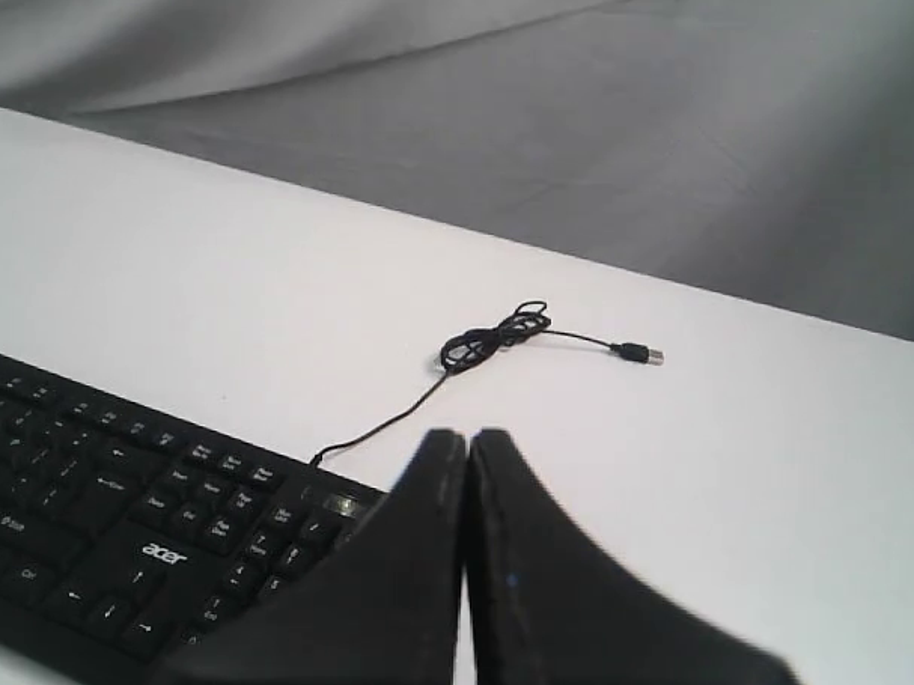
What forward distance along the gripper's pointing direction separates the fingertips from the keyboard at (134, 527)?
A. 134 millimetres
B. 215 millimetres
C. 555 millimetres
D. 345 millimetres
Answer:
B
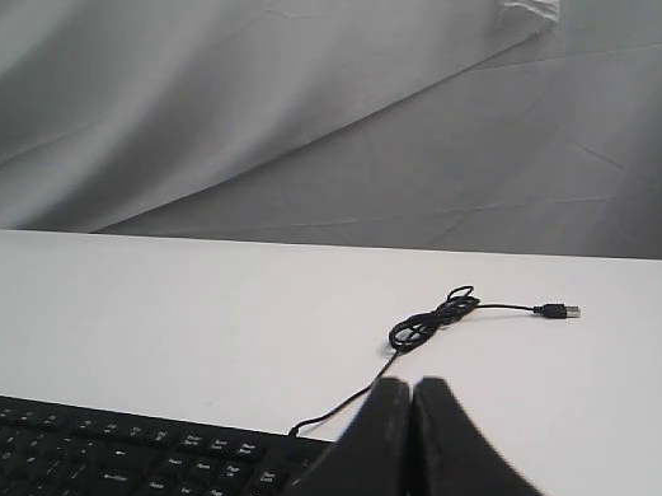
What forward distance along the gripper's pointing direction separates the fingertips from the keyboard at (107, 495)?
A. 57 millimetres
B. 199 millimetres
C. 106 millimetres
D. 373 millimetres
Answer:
B
